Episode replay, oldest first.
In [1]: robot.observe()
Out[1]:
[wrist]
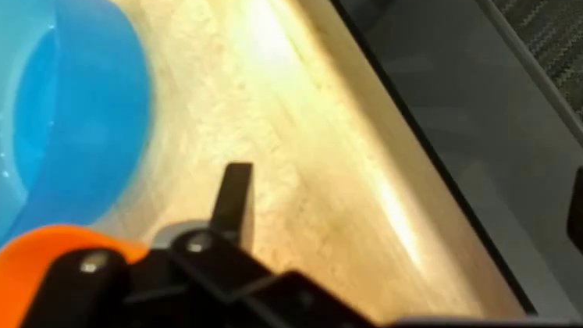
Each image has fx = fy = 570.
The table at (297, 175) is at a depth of 17.1 centimeters.
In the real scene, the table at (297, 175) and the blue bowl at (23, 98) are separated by 14.5 centimeters, point to point.
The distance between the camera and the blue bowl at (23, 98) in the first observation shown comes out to 25.0 centimeters.
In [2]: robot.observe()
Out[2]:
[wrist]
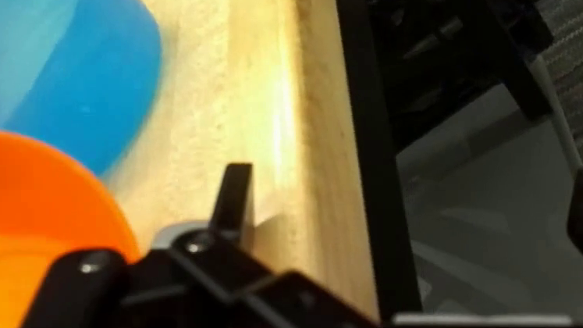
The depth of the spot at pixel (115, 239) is 14.6 centimeters.
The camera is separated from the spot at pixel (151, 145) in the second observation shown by 20.5 centimeters.
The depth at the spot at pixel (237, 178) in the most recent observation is 14.3 centimeters.
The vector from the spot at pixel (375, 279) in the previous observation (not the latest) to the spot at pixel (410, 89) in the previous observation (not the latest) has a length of 109.4 centimeters.
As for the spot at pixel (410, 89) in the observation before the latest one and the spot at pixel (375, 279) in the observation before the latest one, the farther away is the spot at pixel (410, 89) in the observation before the latest one.
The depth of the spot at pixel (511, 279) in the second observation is 109.0 centimeters.
